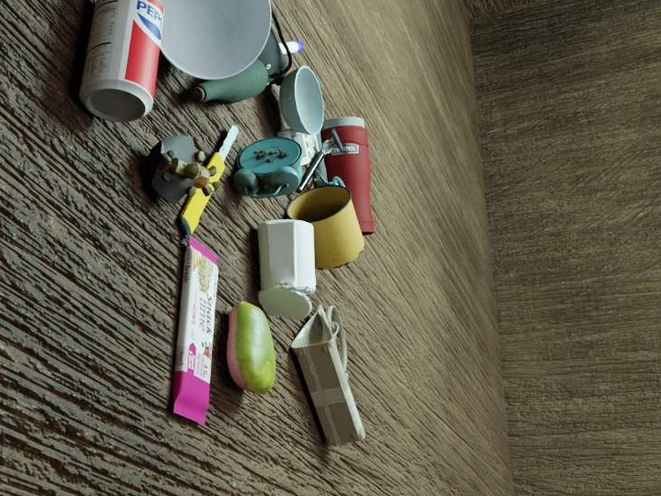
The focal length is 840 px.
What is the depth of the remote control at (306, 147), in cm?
133.1
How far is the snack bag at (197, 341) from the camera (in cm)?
92.7
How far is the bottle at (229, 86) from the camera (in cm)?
106.9
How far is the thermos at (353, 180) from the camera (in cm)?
145.5
